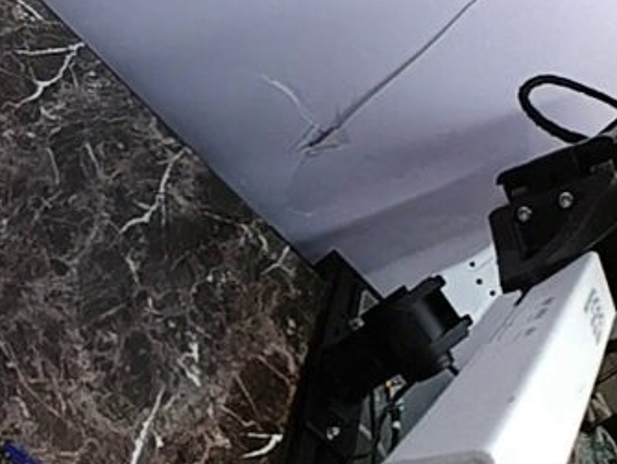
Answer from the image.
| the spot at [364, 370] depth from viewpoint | 61.2 centimeters |
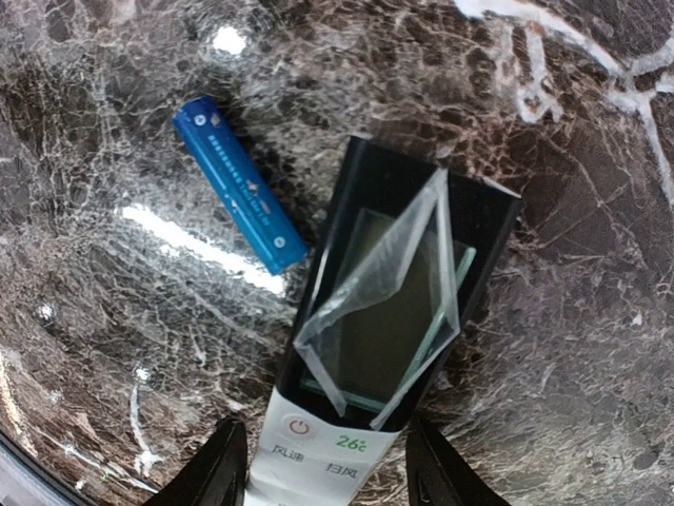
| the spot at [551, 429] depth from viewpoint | 9.1 centimeters |
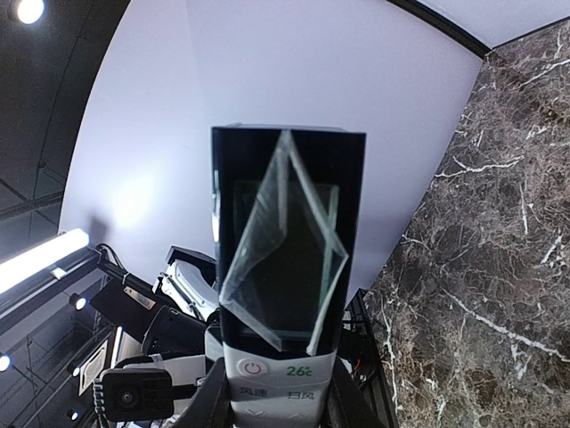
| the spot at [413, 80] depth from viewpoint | 64.3 centimeters |
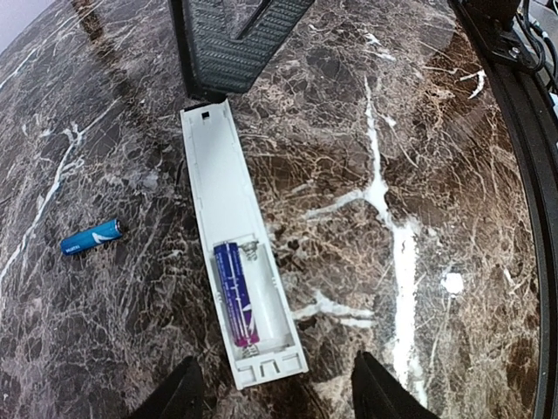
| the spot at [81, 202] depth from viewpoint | 17.0 centimeters |
